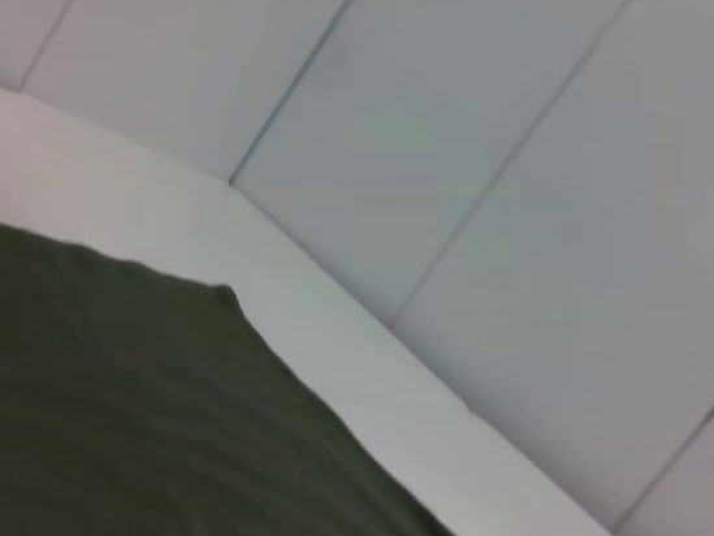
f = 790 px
farther from camera: the surface at 21,491 or the surface at 604,306? -> surface at 604,306
the depth at the surface at 125,147 in inches? Number only. -> 42.7
What's the depth to the surface at 589,505 in inches? Number only. -> 37.1
what's the real distance the surface at 589,505 to the surface at 65,415
I need it in inches. Number only. -> 27.3
Camera distance of the surface at 639,439 in inches? Number only. -> 36.6
Give me the range from the camera to the surface at 100,320. I need it in inches. Number only. -> 22.2
depth of the surface at 65,415
I need it in inches. Number only. -> 17.2
